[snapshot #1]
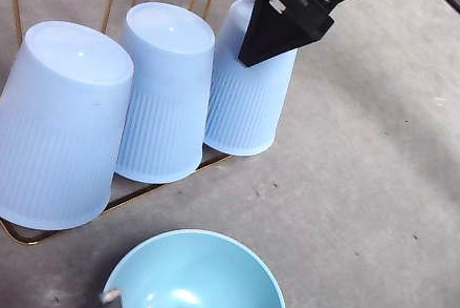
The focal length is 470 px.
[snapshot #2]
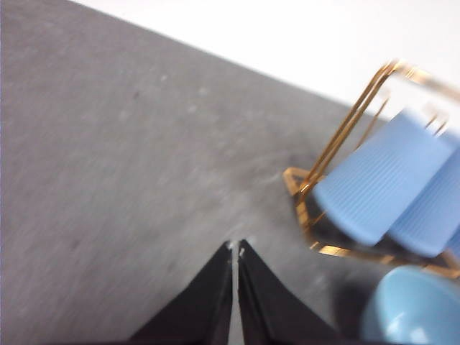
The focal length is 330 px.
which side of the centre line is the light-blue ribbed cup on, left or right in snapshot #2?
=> right
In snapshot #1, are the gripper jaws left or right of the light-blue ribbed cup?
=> right
